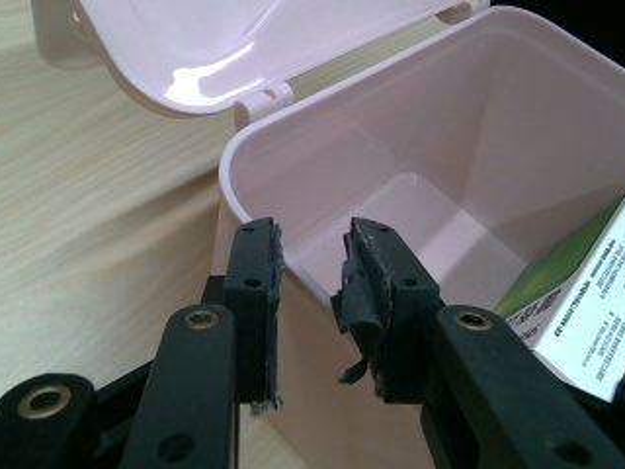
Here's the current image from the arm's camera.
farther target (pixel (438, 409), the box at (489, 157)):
The box at (489, 157).
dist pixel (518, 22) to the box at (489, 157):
0.081m.
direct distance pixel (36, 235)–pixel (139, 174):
0.070m.
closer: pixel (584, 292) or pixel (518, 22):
Pixel (584, 292).
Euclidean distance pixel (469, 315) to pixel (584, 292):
0.129m.
